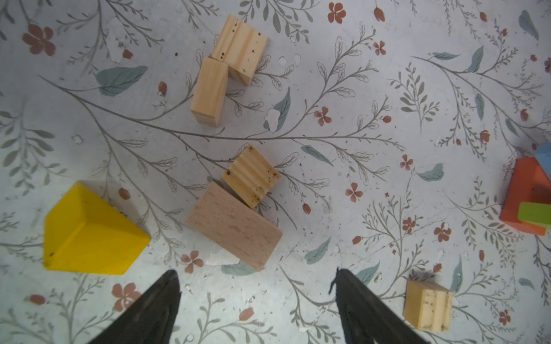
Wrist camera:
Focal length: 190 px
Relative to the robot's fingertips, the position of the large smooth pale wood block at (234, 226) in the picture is higher.
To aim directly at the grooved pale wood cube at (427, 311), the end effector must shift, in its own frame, down.
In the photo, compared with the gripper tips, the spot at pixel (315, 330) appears lower.
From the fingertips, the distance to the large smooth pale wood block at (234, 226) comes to 3.9 centimetres.
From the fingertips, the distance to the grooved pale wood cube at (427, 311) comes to 15.3 centimetres.
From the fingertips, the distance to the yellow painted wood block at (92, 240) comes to 9.1 centimetres.
